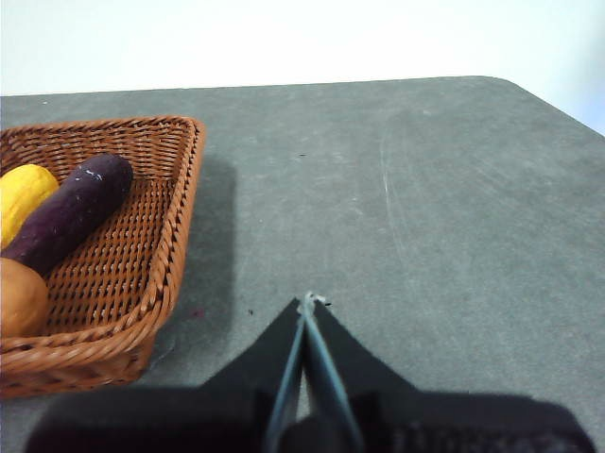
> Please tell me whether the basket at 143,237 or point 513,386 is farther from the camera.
the basket at 143,237
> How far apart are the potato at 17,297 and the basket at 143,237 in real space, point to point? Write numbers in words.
five inches
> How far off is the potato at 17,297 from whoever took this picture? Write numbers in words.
nine inches
